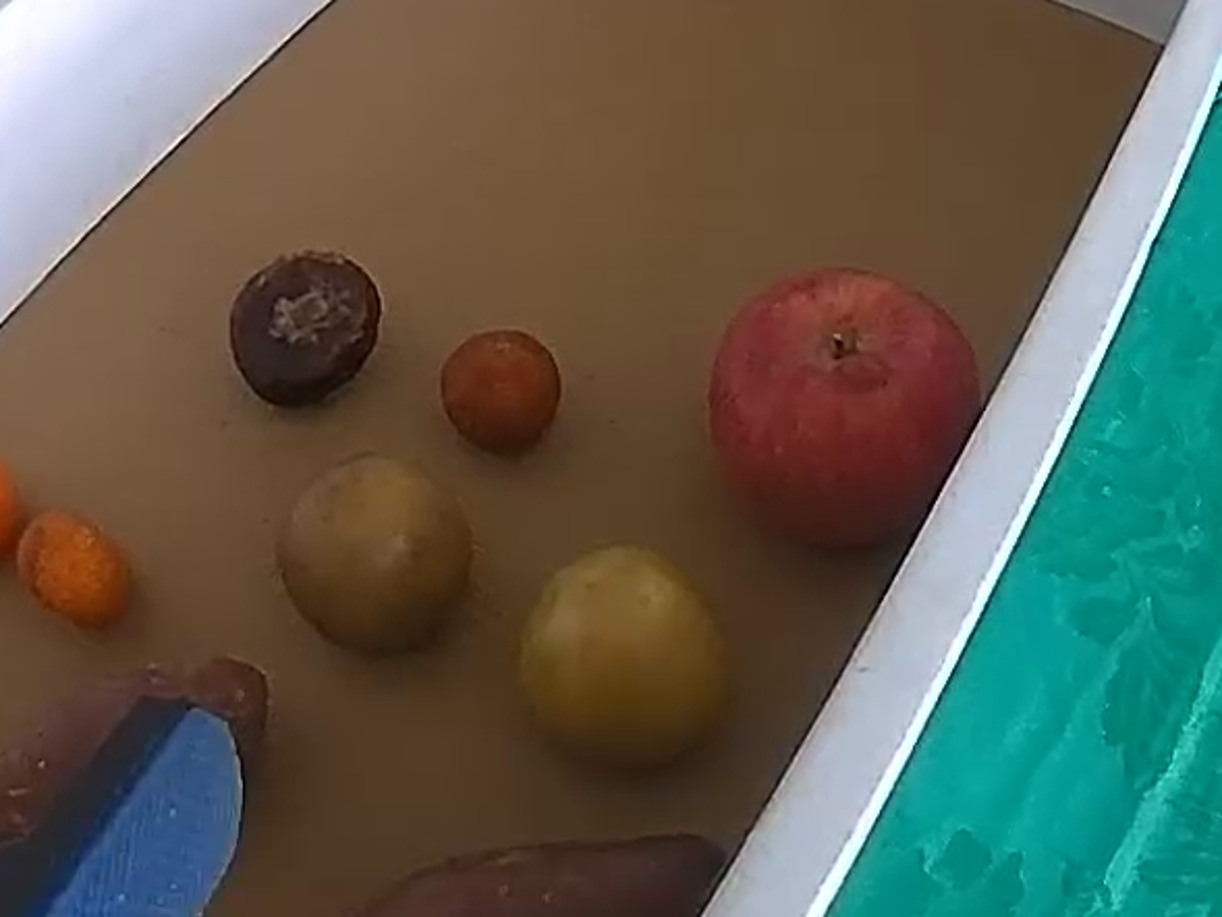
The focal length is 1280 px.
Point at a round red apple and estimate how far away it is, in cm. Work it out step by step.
Location: (841, 378)
Edge pixels: (771, 525), (899, 285)
Span in the image = √((899 − 771)² + (525 − 285)²) = 272 px
Actual span ≈ 6.6 cm
Distance = focal length × actual span ÷ span in the image = 1280 × 6.6 ÷ 272 = 31.1 cm
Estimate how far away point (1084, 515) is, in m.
0.342
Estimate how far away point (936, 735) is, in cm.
30.5
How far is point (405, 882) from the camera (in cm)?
25.0
